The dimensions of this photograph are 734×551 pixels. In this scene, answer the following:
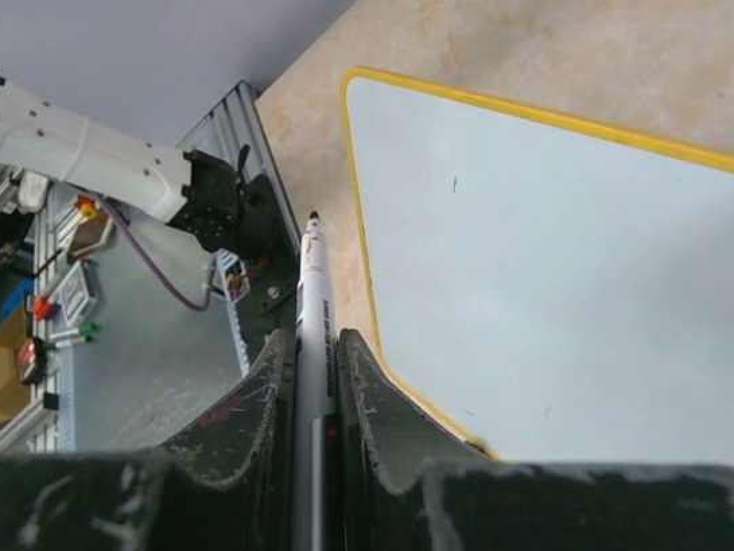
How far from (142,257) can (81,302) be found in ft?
0.577

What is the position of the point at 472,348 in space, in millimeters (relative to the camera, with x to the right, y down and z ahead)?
(72, 50, 407)

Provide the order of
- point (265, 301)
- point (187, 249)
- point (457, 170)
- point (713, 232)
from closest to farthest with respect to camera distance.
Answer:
1. point (713, 232)
2. point (457, 170)
3. point (265, 301)
4. point (187, 249)

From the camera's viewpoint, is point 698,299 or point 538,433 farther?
point 538,433

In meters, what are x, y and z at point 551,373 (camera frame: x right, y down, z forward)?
(0.107, 0.057, 0.346)

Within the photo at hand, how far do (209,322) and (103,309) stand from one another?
27.7 cm

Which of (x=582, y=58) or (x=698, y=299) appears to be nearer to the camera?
(x=698, y=299)

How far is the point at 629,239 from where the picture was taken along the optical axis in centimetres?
26.0

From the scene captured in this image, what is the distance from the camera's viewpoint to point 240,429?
83mm

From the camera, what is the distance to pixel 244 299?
708 mm

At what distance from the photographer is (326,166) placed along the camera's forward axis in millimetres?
710

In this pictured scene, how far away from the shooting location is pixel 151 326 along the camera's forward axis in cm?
81.3

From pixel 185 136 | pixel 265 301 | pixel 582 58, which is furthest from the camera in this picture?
pixel 185 136

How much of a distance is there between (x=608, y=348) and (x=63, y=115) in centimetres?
48.8

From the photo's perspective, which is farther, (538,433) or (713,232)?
(538,433)

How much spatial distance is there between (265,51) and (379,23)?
208 millimetres

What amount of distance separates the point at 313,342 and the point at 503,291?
0.239m

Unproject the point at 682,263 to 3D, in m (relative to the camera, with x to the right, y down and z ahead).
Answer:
(0.128, -0.005, 0.242)

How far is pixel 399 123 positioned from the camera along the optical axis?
1.161ft

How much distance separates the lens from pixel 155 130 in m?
0.900

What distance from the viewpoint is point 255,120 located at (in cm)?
83.3

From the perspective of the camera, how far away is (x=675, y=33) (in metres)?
0.499

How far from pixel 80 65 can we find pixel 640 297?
0.790 meters
